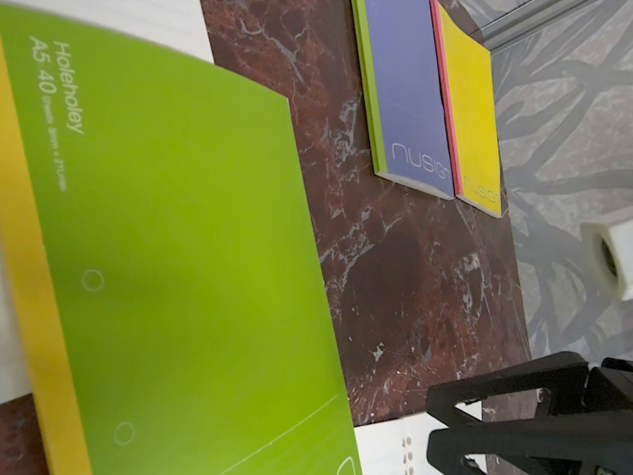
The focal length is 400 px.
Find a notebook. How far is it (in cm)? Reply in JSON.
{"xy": [463, 58], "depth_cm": 47.4}
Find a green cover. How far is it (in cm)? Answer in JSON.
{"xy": [173, 212], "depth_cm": 15.7}
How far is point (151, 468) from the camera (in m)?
0.138
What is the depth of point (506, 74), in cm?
65.3
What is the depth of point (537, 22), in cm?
60.7
